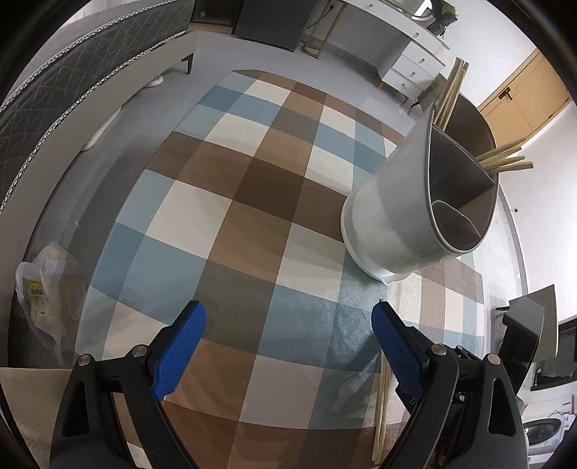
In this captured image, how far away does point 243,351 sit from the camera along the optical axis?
0.161 metres

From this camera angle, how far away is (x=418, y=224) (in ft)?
0.448

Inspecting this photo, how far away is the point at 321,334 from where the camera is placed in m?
0.186

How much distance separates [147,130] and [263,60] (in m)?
0.877

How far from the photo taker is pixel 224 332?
0.530 ft

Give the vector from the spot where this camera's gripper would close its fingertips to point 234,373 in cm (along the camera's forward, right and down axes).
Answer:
(2.1, -4.2, 6.6)

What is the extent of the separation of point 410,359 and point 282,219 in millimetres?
171

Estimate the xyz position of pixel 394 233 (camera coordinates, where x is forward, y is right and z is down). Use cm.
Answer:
(16.0, 8.3, -1.0)

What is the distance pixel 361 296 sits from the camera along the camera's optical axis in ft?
0.699

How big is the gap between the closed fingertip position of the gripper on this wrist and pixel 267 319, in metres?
0.056

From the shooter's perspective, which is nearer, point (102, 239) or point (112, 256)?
point (112, 256)

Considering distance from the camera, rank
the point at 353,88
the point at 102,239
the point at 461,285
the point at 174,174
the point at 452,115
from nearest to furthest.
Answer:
the point at 452,115 → the point at 174,174 → the point at 461,285 → the point at 102,239 → the point at 353,88

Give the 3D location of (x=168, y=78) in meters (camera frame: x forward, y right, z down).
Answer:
(0.696, -0.552, -0.779)

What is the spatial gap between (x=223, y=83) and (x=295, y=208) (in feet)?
0.807

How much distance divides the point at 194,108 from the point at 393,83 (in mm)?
1758

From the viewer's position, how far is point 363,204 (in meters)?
0.191

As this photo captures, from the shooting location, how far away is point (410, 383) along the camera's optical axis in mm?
62

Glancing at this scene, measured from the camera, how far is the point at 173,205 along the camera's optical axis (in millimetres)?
183

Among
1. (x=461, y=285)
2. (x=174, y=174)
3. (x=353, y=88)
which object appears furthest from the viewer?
(x=353, y=88)

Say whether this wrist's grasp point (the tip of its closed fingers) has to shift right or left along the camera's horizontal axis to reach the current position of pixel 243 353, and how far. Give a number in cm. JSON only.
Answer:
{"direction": "left", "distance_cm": 3.5}

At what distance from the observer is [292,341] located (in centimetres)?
17.6

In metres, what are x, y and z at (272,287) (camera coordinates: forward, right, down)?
(0.188, -0.014, 0.035)

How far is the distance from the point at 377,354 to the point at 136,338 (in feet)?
0.735

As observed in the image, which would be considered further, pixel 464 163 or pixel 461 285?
pixel 461 285

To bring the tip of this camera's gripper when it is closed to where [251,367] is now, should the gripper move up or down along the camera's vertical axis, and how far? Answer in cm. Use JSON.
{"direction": "down", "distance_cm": 6.3}

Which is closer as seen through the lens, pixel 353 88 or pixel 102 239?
pixel 102 239

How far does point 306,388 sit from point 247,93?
377 millimetres
